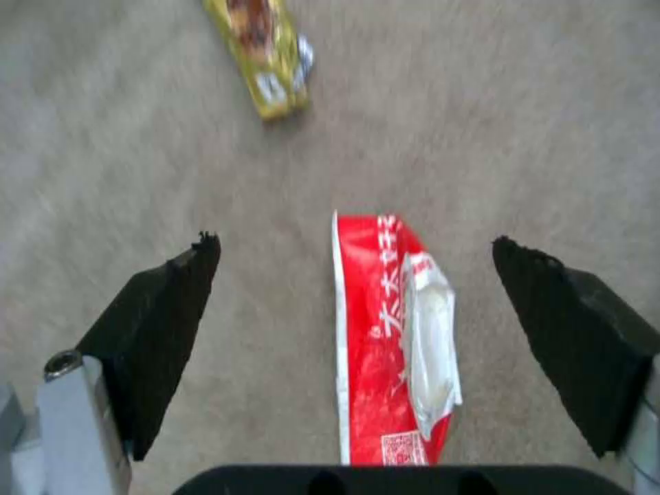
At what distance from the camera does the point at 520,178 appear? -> Maybe 31.2 centimetres.
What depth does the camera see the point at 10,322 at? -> Looks like 30.1 centimetres.
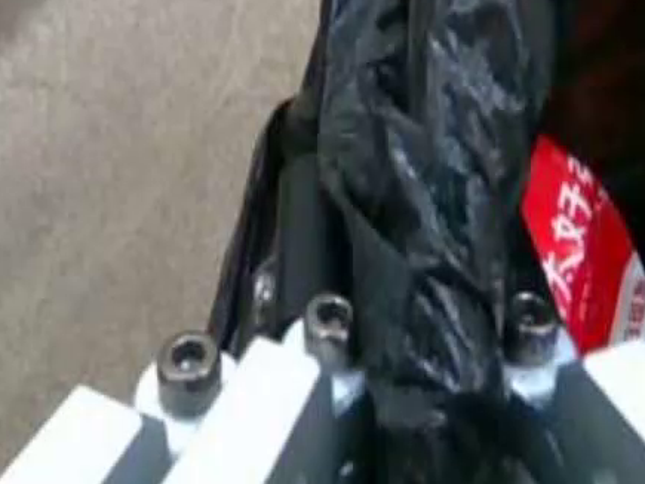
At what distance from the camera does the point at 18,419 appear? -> Maybe 44.3 centimetres.
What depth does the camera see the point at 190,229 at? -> Looks like 50.1 centimetres.
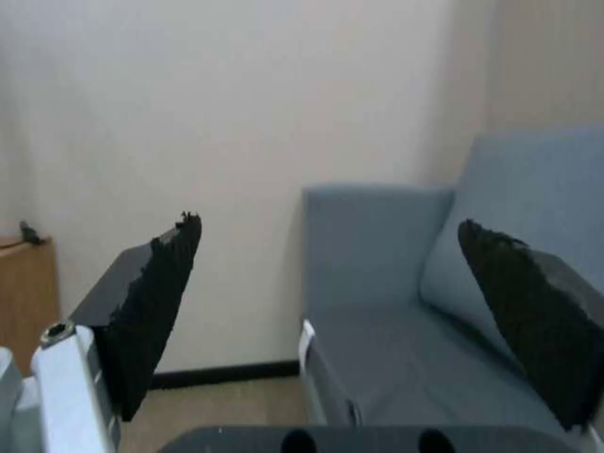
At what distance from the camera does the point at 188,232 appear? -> Maybe 11.4 centimetres.
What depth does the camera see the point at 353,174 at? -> Looks like 117.7 centimetres.
